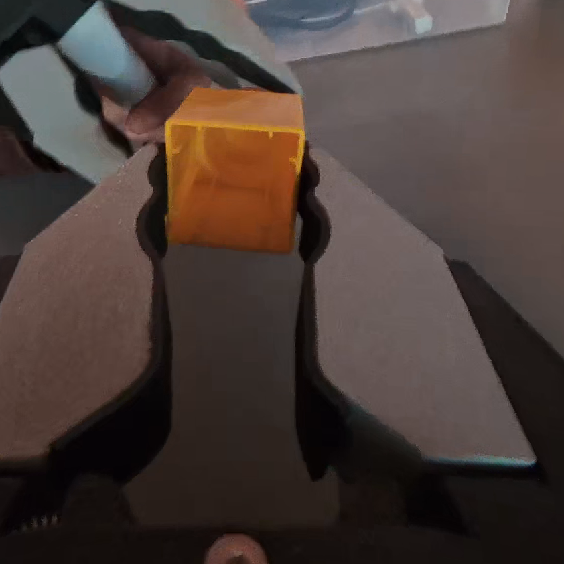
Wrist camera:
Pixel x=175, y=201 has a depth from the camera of 0.12 metres.
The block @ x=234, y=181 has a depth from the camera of 0.12 metres.
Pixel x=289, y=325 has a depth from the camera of 0.24 metres.
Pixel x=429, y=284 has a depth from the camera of 0.09 metres.
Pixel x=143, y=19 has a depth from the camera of 0.18 metres.
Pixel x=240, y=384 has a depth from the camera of 0.23 metres.
